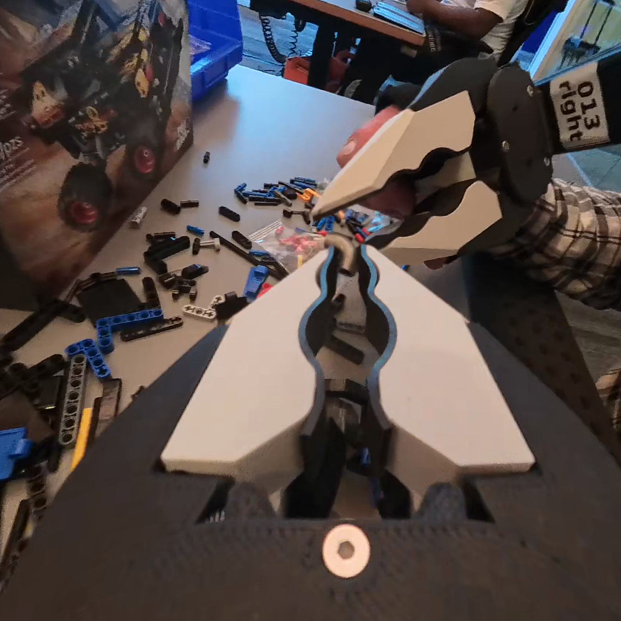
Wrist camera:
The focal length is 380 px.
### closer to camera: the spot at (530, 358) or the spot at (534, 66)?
Closer: the spot at (530, 358)

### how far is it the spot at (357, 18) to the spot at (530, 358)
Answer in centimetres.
The distance is about 152.2 centimeters.

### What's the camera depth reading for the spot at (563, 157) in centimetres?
Depth: 259.5 centimeters.

